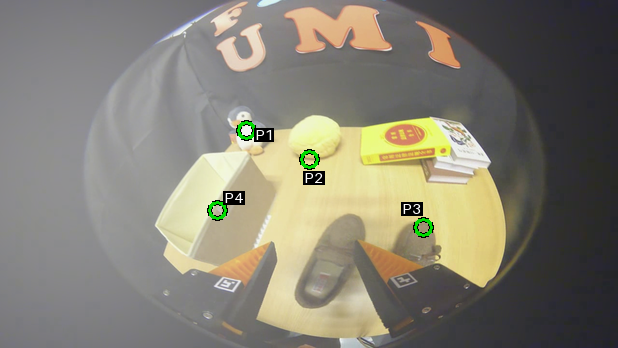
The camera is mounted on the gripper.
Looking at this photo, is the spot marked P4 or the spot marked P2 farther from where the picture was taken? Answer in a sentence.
Comparing the spot marked P4 with the spot marked P2, the object at greater depth is the spot marked P2.

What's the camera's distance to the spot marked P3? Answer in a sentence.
Along the camera's viewing axis, the spot marked P3 is 0.234 m out.

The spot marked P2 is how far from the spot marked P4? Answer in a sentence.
The spot marked P4 and the spot marked P2 sit about 0.362 m from each other.

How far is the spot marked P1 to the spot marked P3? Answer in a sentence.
The vector from the spot marked P1 to the spot marked P3 has a length of 0.654 m.

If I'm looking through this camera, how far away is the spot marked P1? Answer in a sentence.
From the viewpoint of this photo, the spot marked P1 is 0.553 m away.

